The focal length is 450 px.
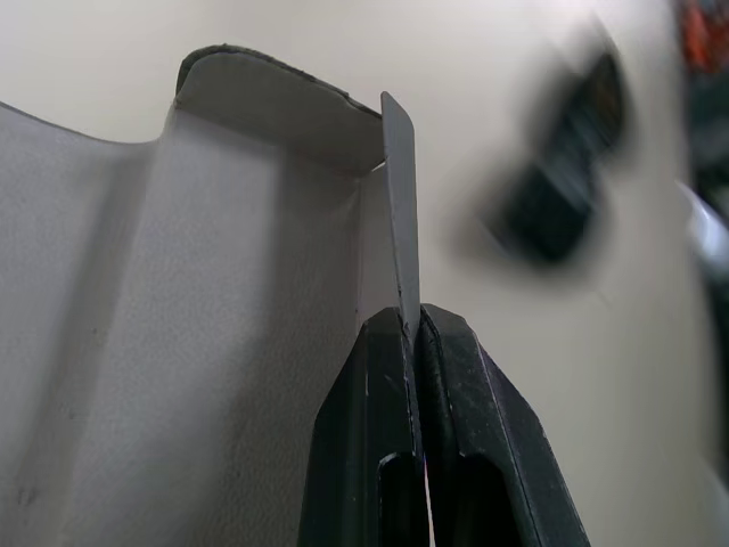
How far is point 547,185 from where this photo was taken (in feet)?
0.598

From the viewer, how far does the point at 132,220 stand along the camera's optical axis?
0.116 meters

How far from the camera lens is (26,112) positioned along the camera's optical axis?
0.396 ft

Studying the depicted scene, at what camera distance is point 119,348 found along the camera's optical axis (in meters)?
0.101

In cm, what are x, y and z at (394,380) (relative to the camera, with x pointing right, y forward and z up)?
(0.5, 6.7, -1.5)

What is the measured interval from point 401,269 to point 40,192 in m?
0.098

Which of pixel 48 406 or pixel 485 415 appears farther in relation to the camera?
pixel 48 406

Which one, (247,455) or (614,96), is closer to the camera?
(247,455)

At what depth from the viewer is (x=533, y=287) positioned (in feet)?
0.541

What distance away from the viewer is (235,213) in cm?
12.6

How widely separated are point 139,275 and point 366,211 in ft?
0.221

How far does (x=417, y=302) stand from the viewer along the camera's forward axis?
0.283ft

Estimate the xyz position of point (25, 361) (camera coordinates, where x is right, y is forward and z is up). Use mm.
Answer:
(-74, 97, -18)

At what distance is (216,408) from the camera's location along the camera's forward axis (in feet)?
0.327

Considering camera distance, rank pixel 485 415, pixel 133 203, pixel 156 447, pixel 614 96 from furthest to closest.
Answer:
pixel 614 96, pixel 133 203, pixel 156 447, pixel 485 415

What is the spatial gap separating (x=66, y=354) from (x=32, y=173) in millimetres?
52

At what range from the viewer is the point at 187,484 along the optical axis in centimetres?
9.0

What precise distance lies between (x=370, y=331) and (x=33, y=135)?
110 mm

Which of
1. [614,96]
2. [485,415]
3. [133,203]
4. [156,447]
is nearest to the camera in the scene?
[485,415]

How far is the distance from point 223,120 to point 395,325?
3.56 inches

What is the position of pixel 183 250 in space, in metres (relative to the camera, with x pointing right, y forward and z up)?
(-0.046, 0.116, 0.007)

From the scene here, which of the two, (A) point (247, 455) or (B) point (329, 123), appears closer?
(A) point (247, 455)

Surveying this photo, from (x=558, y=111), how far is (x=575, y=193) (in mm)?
44
